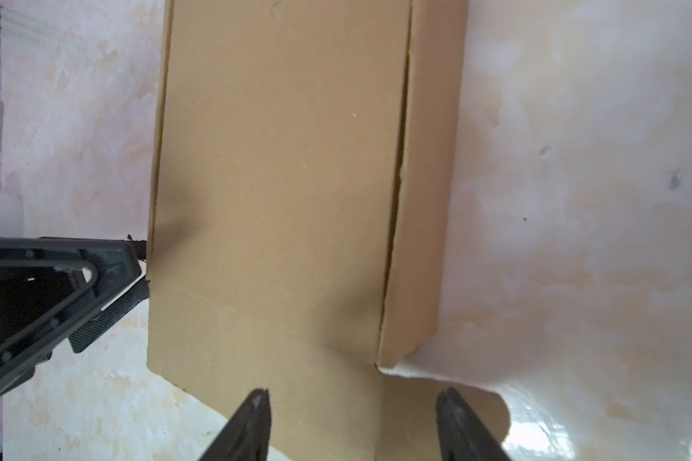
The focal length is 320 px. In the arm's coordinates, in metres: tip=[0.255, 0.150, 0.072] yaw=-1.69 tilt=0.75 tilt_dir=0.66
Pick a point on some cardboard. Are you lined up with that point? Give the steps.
Cardboard: at (313, 39)
Going straight down, the gripper lands at: (423, 345)
Gap right in the picture: about -0.024 m
Gap up in the picture: about 0.118 m
Picture right, in the arm's axes = (cos(yaw), sin(yaw)) = (cos(-1.69), sin(-1.69)) = (-0.119, -0.993)
Picture up, in the arm's axes = (-sin(yaw), cos(yaw)) = (0.993, -0.119)
Move = gap right * picture right + gap up * picture up = -0.024 * (-0.119, -0.993) + 0.118 * (0.993, -0.119) = (0.120, 0.010) m
Target = tip + move = (0.255, 0.150) + (0.120, 0.010) = (0.375, 0.160) m
Length of the move = sqrt(0.120^2 + 0.010^2) = 0.120 m
Lined up (within 0.02 m)? 0.120 >= 0.02, so no
